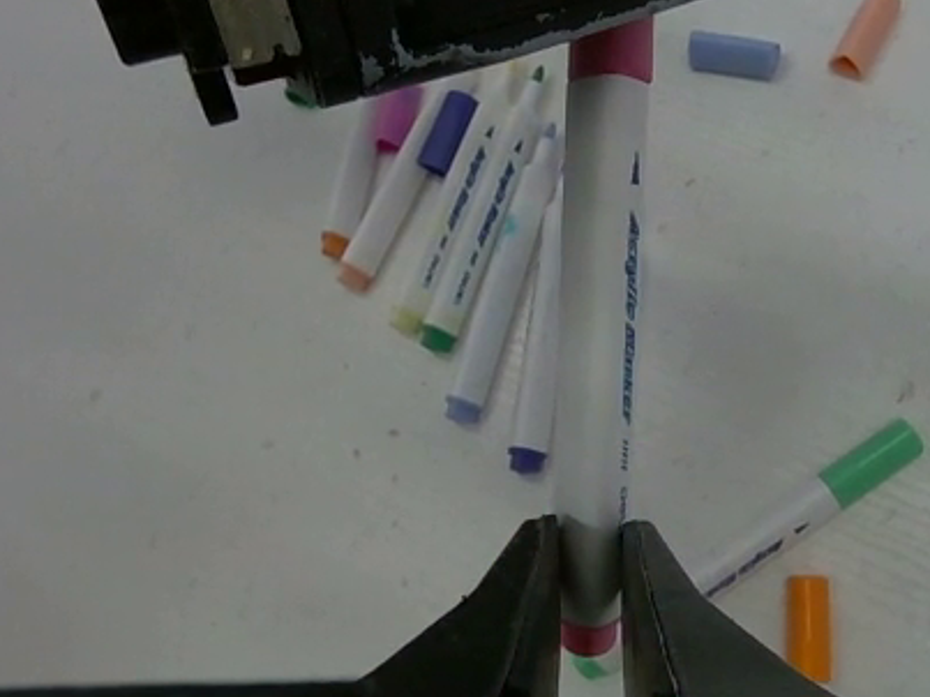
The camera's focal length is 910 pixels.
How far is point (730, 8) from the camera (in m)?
0.324
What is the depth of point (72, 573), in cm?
34.0
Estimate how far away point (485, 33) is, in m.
0.107
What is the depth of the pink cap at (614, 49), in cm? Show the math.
Actual size: about 1.2 cm
Endpoints: (571, 49), (651, 49)
Size in pixels = 651 - 571 = 80 px
Depth = focal length * actual size / size in pixels = 910 * 1.2 / 80 = 13.7 cm
